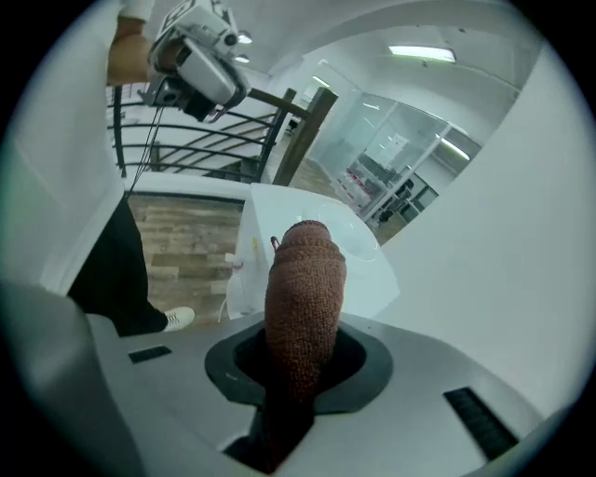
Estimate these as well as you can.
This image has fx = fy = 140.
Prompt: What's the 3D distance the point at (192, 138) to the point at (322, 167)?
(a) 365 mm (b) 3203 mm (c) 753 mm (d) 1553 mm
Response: b

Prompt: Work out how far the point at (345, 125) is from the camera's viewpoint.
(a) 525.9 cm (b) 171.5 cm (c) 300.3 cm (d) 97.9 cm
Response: c

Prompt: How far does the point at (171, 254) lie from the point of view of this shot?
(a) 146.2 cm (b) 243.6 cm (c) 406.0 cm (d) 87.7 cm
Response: d

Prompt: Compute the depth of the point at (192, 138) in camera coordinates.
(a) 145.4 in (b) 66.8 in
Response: b

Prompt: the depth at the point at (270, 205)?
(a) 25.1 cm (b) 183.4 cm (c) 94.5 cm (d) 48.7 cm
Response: a

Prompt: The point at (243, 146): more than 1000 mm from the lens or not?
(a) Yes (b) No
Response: a

